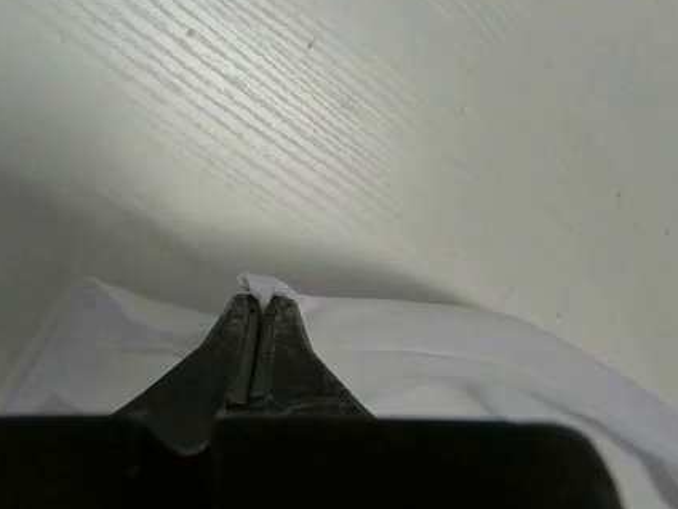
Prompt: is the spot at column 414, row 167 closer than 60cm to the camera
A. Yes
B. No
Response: A. Yes

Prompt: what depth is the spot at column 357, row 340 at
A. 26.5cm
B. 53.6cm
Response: A. 26.5cm

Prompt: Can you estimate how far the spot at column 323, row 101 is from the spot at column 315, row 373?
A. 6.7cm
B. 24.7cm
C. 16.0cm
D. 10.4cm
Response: C. 16.0cm

